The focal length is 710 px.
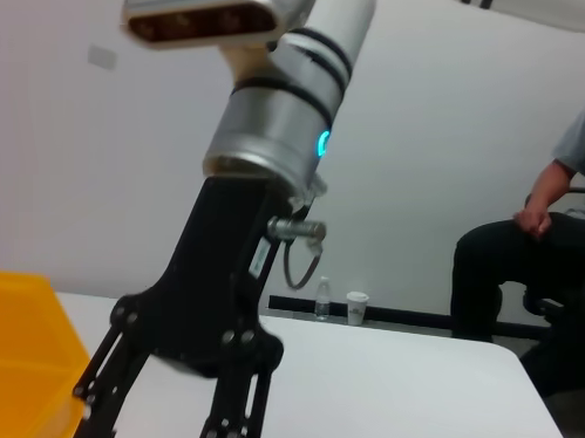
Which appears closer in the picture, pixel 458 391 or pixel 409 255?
pixel 458 391

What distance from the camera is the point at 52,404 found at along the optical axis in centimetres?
43.1

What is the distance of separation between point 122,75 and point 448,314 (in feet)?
7.623

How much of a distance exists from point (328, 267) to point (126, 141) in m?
2.068

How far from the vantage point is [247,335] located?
34.2 centimetres

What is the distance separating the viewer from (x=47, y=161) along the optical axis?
0.785m

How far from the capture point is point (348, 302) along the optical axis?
287.2 centimetres

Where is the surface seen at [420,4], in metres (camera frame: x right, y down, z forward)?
(0.435, -0.736, 2.487)

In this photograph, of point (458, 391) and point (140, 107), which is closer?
point (458, 391)

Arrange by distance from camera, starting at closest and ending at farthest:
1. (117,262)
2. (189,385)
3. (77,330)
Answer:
(189,385), (77,330), (117,262)

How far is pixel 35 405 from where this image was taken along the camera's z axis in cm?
47.8

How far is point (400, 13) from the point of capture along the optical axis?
2.497 metres

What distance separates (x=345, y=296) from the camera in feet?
9.260

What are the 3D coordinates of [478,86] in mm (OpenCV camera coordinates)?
(655, -469, 2559)

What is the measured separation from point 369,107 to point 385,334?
1.921m

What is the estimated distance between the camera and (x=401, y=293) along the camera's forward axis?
2822 millimetres

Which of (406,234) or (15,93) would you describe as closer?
(15,93)

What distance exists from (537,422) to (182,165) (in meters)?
0.437

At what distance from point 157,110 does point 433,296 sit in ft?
7.239

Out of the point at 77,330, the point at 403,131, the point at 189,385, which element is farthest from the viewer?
the point at 403,131

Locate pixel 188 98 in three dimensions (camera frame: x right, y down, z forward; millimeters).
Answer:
(-112, -129, 767)

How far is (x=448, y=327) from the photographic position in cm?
290.7

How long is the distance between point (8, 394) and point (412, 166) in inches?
90.20
